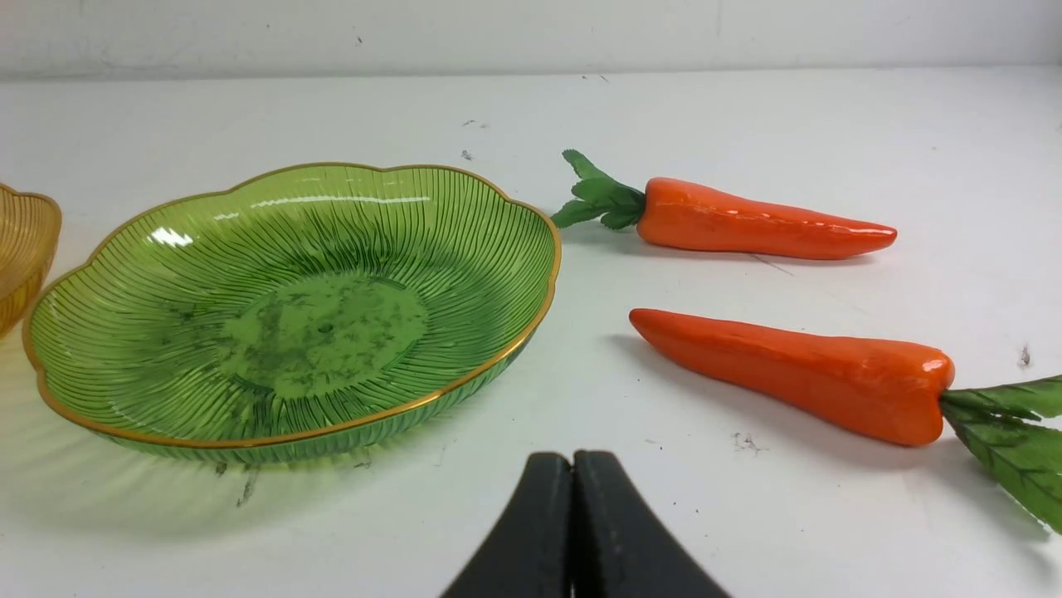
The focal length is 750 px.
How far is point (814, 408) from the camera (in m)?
0.324
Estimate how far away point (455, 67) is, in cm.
69.7
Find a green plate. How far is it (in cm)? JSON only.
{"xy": [125, 332], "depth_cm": 36.3}
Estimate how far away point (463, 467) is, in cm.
30.9
